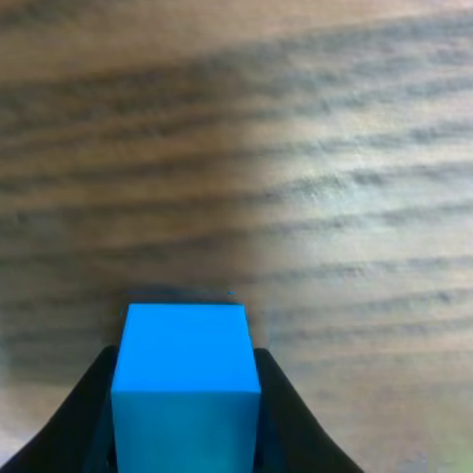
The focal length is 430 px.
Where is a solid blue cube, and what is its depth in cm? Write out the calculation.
Position in the image: (187, 388)
Opposite edges: (112, 388), (259, 388)
Span in pixels = 259 - 112 = 147 px
Actual span ~ 2.5 cm
Distance from the camera = focal length * actual span / span in pixels = 430 * 2.5 / 147 = 7.3 cm
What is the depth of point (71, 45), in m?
0.07
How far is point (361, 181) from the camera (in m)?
0.09
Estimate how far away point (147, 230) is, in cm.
8.9
